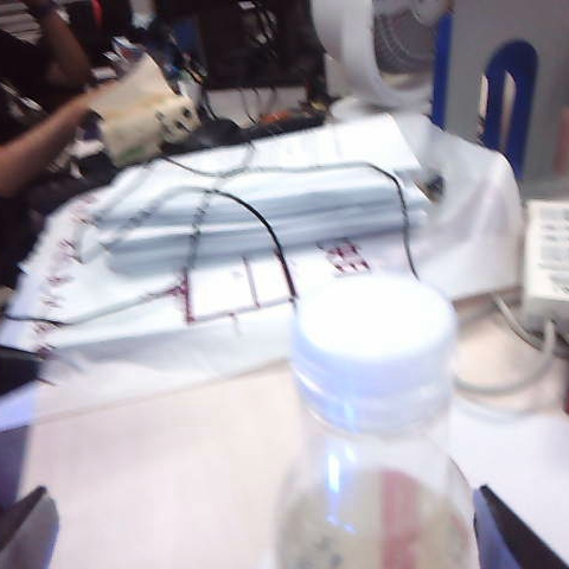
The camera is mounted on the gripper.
Would `dist(the white round cap at pixel (372, 337)) < dist(the white power strip at pixel (562, 266))` evaluate to true, with dist measured from the camera? -> yes
If the image were displayed upside down on a monitor, which of the white round cap at pixel (372, 337) or the bottle at pixel (372, 498) would a viewer see further up the screen? -> the bottle
To push the bottle at pixel (372, 498) toward the white power strip at pixel (562, 266), which side of the bottle at pixel (372, 498) does my hand go on, right or left, from the camera's view? -> left
Which of the white round cap at pixel (372, 337) or the white power strip at pixel (562, 266) could the wrist camera touch with a shorter straight move? -> the white round cap
If the white power strip at pixel (562, 266) were slid right in the camera's view with the gripper held still, would the two get closer? -> no
Does the right half of the photo contain more or less of the white round cap at pixel (372, 337) than the left half? -> more
